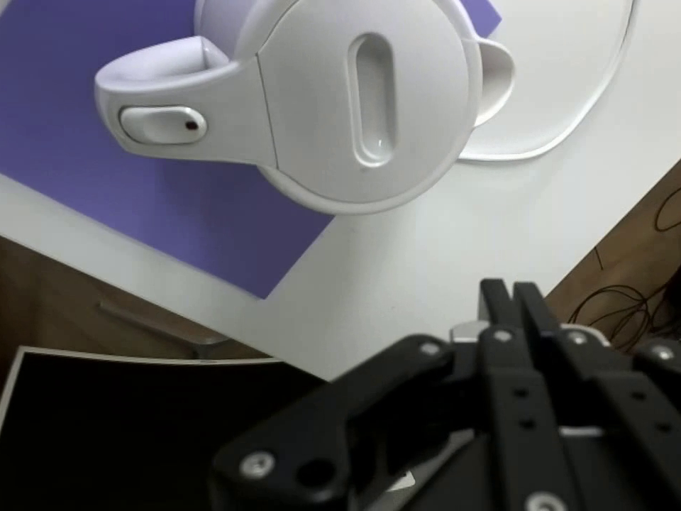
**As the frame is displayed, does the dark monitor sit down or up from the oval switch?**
down

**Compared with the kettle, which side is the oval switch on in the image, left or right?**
left

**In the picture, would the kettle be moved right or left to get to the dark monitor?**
left

